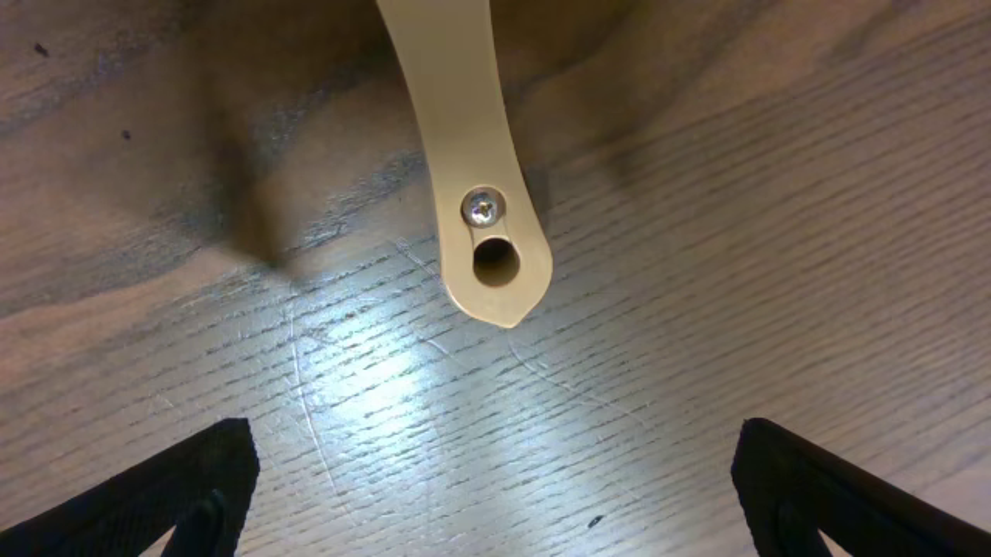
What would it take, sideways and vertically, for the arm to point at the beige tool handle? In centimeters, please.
right 0.1 centimeters, up 2.6 centimeters
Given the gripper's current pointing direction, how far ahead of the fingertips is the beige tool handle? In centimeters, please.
around 3.3 centimeters
